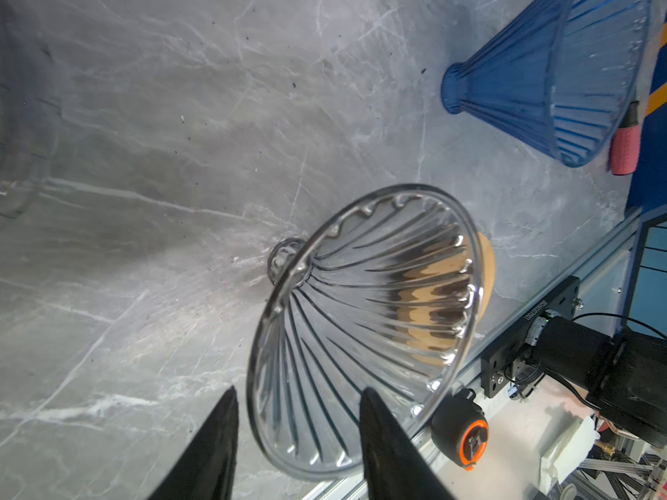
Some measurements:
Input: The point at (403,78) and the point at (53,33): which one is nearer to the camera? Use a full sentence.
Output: The point at (403,78) and the point at (53,33) differ in depth, and the closer of them is the point at (53,33).
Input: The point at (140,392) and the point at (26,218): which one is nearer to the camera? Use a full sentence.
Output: The point at (140,392) and the point at (26,218) differ in depth, and the closer of them is the point at (26,218).
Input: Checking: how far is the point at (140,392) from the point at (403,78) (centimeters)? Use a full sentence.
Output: The segment joining the point at (140,392) and the point at (403,78) has a length of 23 cm.
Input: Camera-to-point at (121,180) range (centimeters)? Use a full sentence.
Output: The z-distance from the camera to the point at (121,180) is 11 cm.
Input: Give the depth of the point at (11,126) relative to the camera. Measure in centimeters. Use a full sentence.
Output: Looking through the camera, the point at (11,126) is about 9 cm away.
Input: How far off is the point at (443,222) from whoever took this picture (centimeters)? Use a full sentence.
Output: The point at (443,222) appears at a camera distance of 12 cm.
